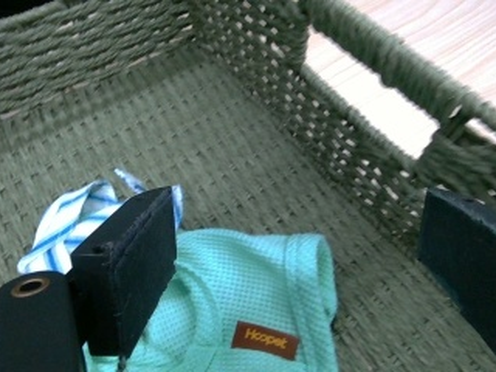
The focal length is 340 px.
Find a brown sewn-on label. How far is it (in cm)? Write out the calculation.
Position in the image: (254, 337)
Endpoints: (234, 334), (296, 347)
Size in pixels = sqrt((296 - 234)**2 + (347 - 334)**2) = 63 px
True size ~ 3.1 cm
Distance = focal length * true size / size in pixels = 340 * 3.1 / 63 = 16.7 cm
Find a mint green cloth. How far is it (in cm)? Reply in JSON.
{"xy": [253, 279], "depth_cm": 17.1}
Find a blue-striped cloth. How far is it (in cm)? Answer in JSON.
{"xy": [79, 211], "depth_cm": 18.9}
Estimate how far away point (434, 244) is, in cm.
9.1
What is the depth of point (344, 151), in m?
0.200
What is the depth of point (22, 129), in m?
0.257
